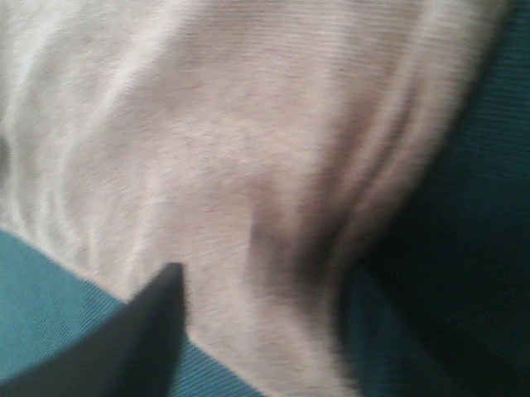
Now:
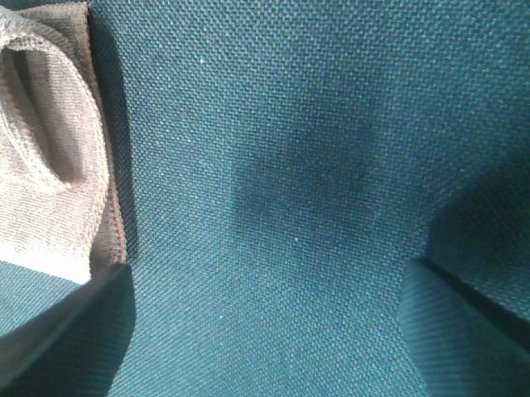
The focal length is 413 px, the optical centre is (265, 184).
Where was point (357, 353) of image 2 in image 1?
out of view
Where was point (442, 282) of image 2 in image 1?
on the gripper
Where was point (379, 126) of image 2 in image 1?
out of view
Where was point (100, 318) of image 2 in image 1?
on the gripper
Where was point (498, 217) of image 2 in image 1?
out of view
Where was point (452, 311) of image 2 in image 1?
on the gripper
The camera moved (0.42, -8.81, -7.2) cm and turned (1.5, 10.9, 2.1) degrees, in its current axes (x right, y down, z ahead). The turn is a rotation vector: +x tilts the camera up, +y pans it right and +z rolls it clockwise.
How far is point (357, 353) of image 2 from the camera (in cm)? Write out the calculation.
Same point in image 1: out of view, so can't triangulate
Depth by eye ≈ 15.1 cm
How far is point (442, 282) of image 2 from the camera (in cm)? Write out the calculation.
Same point in image 1: it moves with the camera, so can't triangulate
Depth by eye ≈ 9.9 cm
